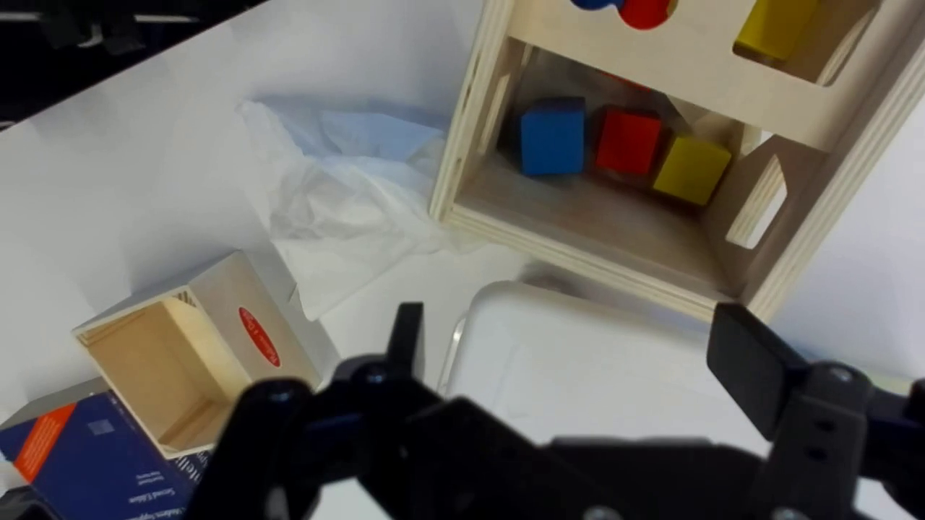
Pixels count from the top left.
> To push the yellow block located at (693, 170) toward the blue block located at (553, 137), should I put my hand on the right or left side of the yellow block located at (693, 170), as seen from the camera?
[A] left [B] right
[B] right
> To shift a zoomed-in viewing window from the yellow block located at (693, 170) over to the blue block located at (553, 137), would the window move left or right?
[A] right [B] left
[B] left
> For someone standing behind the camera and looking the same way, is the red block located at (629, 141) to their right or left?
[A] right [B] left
[A] right
